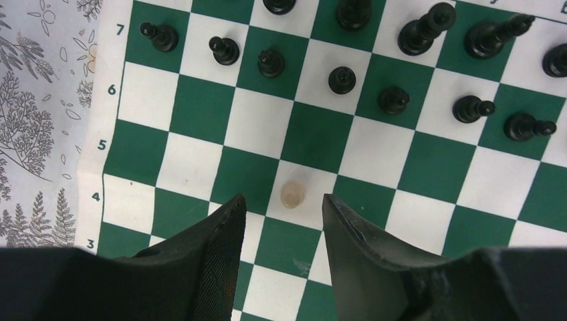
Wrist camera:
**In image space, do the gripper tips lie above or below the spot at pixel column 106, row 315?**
above

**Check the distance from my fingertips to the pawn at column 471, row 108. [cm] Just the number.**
11.1

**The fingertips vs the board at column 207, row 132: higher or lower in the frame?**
lower

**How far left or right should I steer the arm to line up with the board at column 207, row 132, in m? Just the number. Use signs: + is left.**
0.049

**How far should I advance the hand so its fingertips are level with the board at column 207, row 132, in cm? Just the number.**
5.1

